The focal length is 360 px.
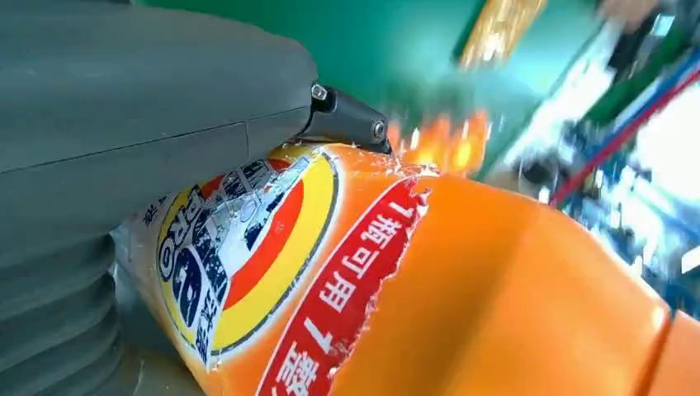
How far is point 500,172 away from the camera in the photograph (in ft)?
3.195
